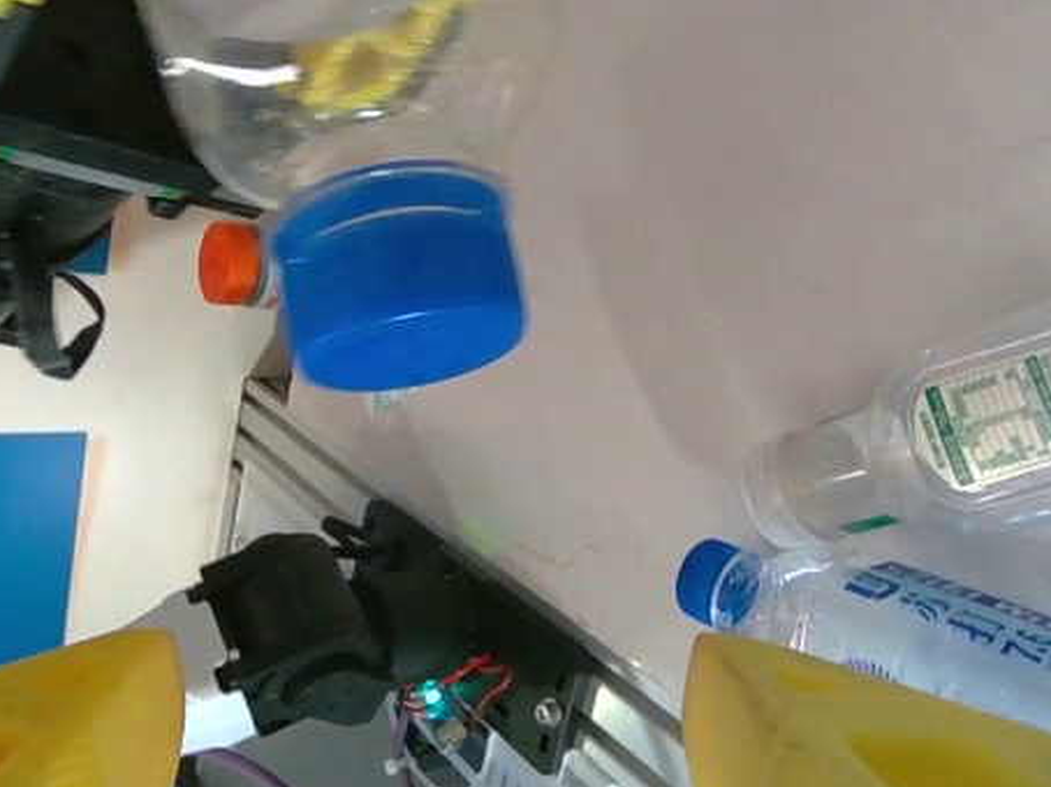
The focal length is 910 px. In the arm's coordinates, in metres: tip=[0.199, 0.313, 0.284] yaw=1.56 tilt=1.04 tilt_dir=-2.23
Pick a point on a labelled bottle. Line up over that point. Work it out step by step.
Labelled bottle: pixel (1031, 420)
Where the gripper would land: right of the picture
Offset right in the picture ≈ -0.021 m
Offset up in the picture ≈ 0.028 m
Picture right, in the arm's axes = (cos(yaw), sin(yaw)) = (cos(1.56), sin(1.56)) = (0.011, 1.000)
Picture up, in the arm's axes = (-sin(yaw), cos(yaw)) = (-1.000, 0.011)
Move = offset right × picture right + offset up × picture up = -0.021 × (0.011, 1.000) + 0.028 × (-1.000, 0.011) = (-0.028, -0.021) m
Target = tip + move = (0.199, 0.313) + (-0.028, -0.021) = (0.171, 0.292) m
Distance to move = √((-0.028)² + (-0.021)²) = 0.035 m
Already lined up (within 0.02 m)? 0.035 ≥ 0.02, so no
